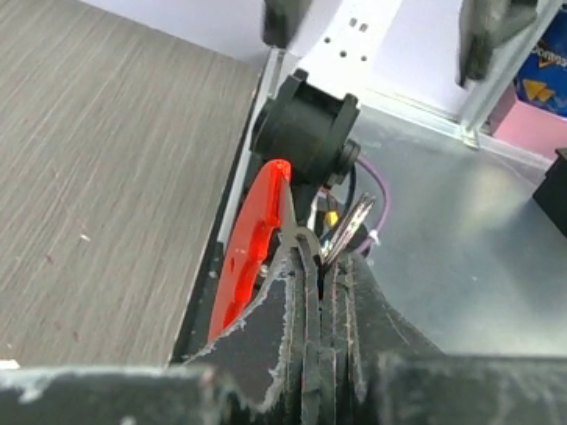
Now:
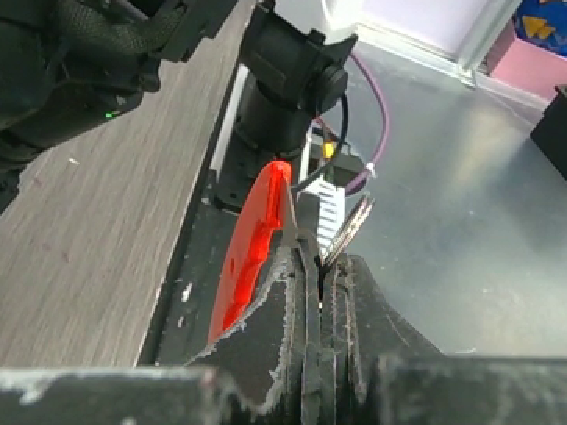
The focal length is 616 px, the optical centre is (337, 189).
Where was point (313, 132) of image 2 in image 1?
[318, 201]
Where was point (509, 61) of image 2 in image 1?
[511, 122]
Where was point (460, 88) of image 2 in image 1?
[462, 149]
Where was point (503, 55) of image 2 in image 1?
[505, 116]
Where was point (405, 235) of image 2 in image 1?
[408, 303]
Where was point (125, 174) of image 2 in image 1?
[135, 249]
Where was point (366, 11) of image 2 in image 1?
[374, 75]
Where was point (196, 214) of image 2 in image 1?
[203, 289]
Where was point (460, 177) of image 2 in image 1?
[463, 242]
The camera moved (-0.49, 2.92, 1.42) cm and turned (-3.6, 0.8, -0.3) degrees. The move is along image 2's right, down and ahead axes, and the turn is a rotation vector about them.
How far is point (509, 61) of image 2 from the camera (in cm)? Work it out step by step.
In image 1: (511, 122)
Lens distortion: small
Without the rotation = (511, 122) rotated by (3.6, -0.8, 0.3) degrees = (504, 84)
Shift in y = 84 - 61 = 23 px
Pixels from centre = 84 - 189 = -105 px
Depth = (focal length × move down - pixels from centre × move ahead) / shift = (616 × 2.92 - (-105) × 1.42) / 23 = (1798.72 - (-149.1)) / 23 = 1947.82 / 23 = 84.7 cm
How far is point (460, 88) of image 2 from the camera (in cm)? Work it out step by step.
In image 1: (462, 149)
Lens distortion: small
Without the rotation = (462, 149) rotated by (3.6, -0.8, 0.3) degrees = (454, 111)
Shift in y = 111 - 88 = 23 px
Pixels from centre = 111 - 189 = -78 px
Depth = (focal length × move down - pixels from centre × move ahead) / shift = (616 × 2.92 - (-78) × 1.42) / 23 = (1798.72 - (-110.76)) / 23 = 1909.48 / 23 = 83.0 cm
